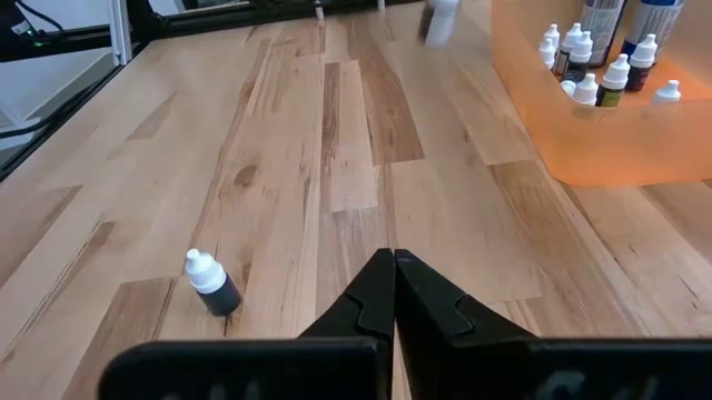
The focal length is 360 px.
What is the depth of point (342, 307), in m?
0.07
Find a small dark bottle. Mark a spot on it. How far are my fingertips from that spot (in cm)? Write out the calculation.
Where the fingertips would meet: pixel (392, 262), depth: about 10.9 cm
Small dark bottle: pixel (211, 282), depth: about 19.4 cm
Ahead = object depth - fingertip depth = 19.4 - 10.9 = 8.5 cm
Right of the fingertips: about -8.9 cm
Down from the fingertips: about 2.5 cm
Straight-line distance = sqrt(ahead^2 + right^2 + down^2) = sqrt(8.5^2 + (-8.9)^2 + 2.5^2) = 12.6 cm
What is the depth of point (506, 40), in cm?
33.9
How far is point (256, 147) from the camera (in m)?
0.35
